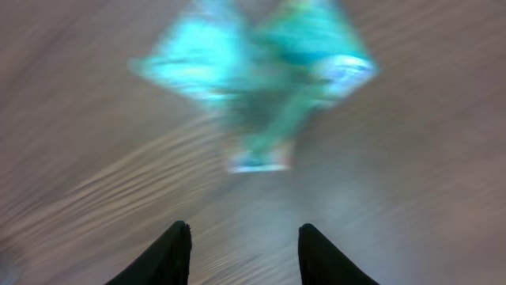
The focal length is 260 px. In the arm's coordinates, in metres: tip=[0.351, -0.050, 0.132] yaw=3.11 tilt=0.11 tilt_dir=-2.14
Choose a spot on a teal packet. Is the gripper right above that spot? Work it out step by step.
Teal packet: at (310, 31)
Where the gripper would land: (242, 127)
Error right in the picture ≈ 0.054 m
Error up in the picture ≈ 0.080 m
Picture right, in the arm's axes = (cos(yaw), sin(yaw)) = (cos(3.11), sin(3.11)) = (-1.000, 0.032)
Picture up, in the arm's axes = (-sin(yaw), cos(yaw)) = (-0.032, -1.000)
Move = error right × picture right + error up × picture up = 0.054 × (-1.000, 0.032) + 0.080 × (-0.032, -1.000) = (-0.057, -0.078) m
Goal = tip + move = (0.351, -0.050) + (-0.057, -0.078) = (0.294, -0.128) m
Length of the move = √((-0.057)² + (-0.078)²) = 0.097 m
Lined up (within 0.02 m)? 0.097 ≥ 0.02, so no
